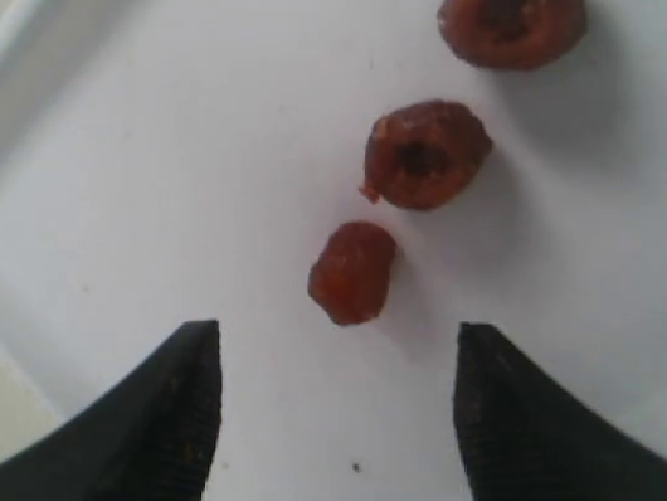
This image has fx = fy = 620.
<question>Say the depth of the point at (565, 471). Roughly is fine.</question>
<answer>about 7 centimetres</answer>
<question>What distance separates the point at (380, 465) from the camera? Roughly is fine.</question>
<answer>about 19 centimetres</answer>
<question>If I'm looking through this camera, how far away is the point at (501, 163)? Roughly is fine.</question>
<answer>about 14 centimetres</answer>
